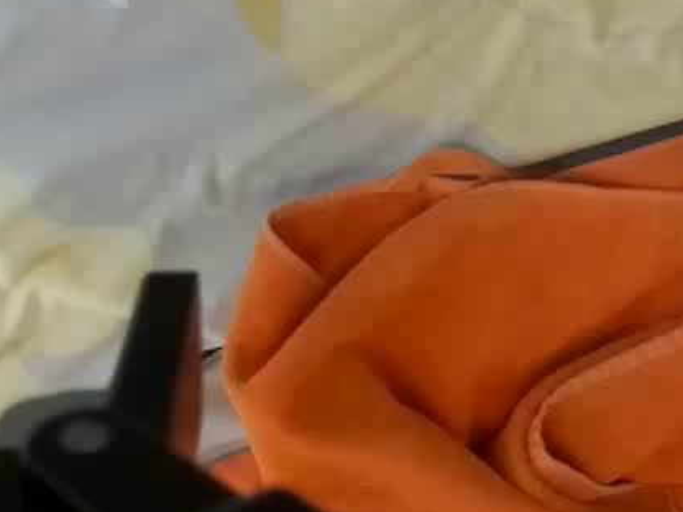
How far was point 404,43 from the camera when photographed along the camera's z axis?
61.6cm

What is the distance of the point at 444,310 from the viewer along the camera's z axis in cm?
65.8

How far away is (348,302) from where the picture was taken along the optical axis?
631mm

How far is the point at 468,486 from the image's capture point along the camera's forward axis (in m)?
0.670

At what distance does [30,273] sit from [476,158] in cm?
25.0

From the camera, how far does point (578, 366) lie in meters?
0.686

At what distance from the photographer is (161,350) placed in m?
0.133

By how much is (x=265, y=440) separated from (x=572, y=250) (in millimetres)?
194

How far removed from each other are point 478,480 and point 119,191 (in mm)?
252

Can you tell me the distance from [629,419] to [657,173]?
0.148 metres

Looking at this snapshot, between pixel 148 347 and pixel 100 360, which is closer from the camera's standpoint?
pixel 148 347

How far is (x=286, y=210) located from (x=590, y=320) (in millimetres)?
185

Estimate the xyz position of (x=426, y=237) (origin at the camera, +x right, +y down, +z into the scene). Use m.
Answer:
(0.044, -0.010, 0.639)

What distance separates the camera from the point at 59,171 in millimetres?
616

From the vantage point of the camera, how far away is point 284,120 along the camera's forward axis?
0.628 metres

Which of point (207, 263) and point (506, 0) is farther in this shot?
point (207, 263)

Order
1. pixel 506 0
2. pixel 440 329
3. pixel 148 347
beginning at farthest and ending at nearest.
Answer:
pixel 440 329 → pixel 506 0 → pixel 148 347

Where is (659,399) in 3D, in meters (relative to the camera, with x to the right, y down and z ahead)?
(0.180, 0.081, 0.701)

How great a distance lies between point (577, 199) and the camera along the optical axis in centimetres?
64.5

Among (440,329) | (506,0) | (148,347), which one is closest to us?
(148,347)

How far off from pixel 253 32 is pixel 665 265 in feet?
0.856

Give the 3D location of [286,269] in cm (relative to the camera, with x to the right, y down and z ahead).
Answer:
(-2.9, 0.7, 61.9)

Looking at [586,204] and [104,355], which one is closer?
[586,204]
